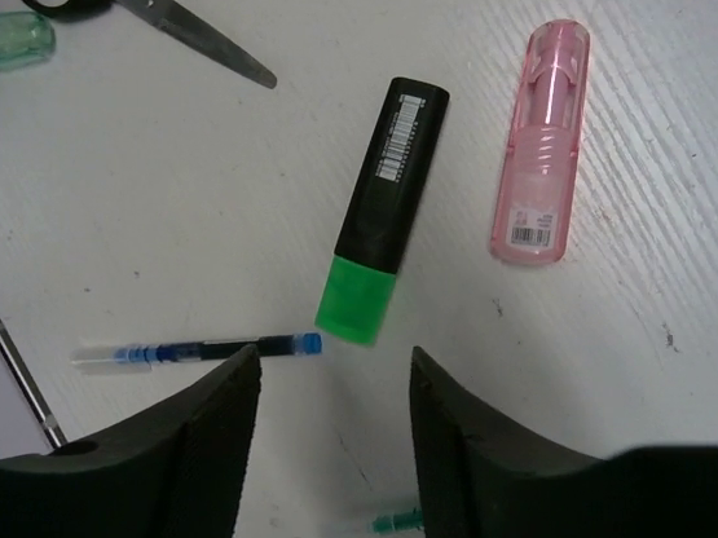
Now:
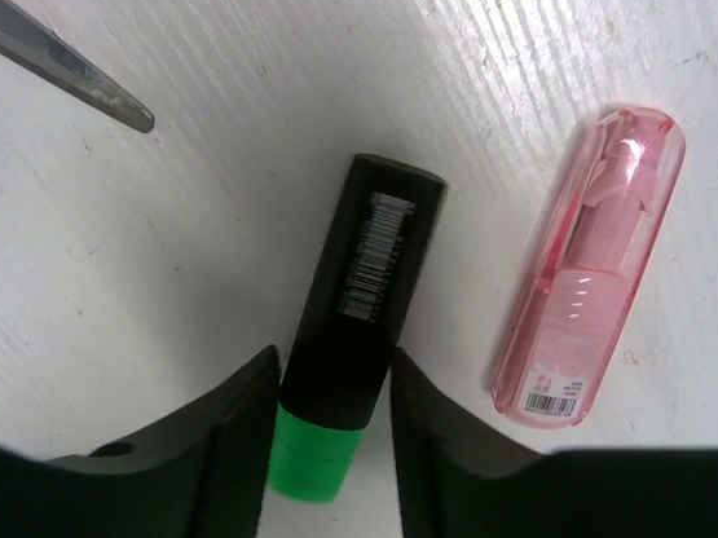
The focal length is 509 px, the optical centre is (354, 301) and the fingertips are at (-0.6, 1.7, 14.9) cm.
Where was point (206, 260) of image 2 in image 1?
[299, 166]
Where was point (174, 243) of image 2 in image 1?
[281, 158]
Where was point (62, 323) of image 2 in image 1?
[209, 223]
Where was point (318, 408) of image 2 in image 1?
[359, 247]
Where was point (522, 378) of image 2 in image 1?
[506, 218]
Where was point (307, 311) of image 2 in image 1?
[357, 184]
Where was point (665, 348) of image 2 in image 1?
[628, 203]
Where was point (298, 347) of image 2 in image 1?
[349, 210]
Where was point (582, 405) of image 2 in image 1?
[557, 239]
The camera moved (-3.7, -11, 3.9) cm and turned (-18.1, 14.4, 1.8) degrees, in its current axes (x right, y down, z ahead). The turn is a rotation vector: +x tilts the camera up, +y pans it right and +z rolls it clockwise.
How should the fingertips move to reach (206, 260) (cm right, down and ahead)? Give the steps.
Same point in image 1: (299, 166)
Lens distortion: small
Without the rotation = (299, 166) rotated by (18.1, -14.4, -1.8) degrees = (133, -43)
Parallax in y = -43 − 260 = -303 px
Pixels from centre = -43 − 301 = -344 px
Depth = (focal length × move down − pixels from centre × move ahead) / parallax = (509 × (-11) − (-344) × 3.9) / (-303) = (-5599 − (-1341.6)) / (-303) = -4257.4 / (-303) = 14.1 cm
Right of the camera = (x − centre x) × depth / focal length = (206 − 354) × 14.1 / 509 = -4.1 cm
Down from the camera = (y − centre y) × depth / focal length = (260 − 301) × 14.1 / 509 = -1.1 cm
Offset = (right, down, depth) − fingertips = (-4.1, -1.1, 14.1) − (-0.6, 1.7, 14.9) = (-3.5, -2.8, -0.8) cm
Would closing now pinch that exact spot? no
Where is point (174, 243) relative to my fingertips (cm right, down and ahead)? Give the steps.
Same point in image 1: (281, 158)
Lens distortion: small
Without the rotation = (281, 158) rotated by (18.1, -14.4, -1.8) degrees = (108, -57)
Parallax in y = -57 − 243 = -300 px
Pixels from centre = -57 − 301 = -358 px
Depth = (focal length × move down − pixels from centre × move ahead) / parallax = (509 × (-11) − (-358) × 3.9) / (-300) = (-5599 − (-1396.2)) / (-300) = -4202.8 / (-300) = 14.0 cm
Right of the camera = (x − centre x) × depth / focal length = (174 − 354) × 14.0 / 509 = -5.0 cm
Down from the camera = (y − centre y) × depth / focal length = (243 − 301) × 14.0 / 509 = -1.6 cm
Offset = (right, down, depth) − fingertips = (-5.0, -1.6, 14.0) − (-0.6, 1.7, 14.9) = (-4.4, -3.3, -0.9) cm
Would closing now pinch that exact spot? no
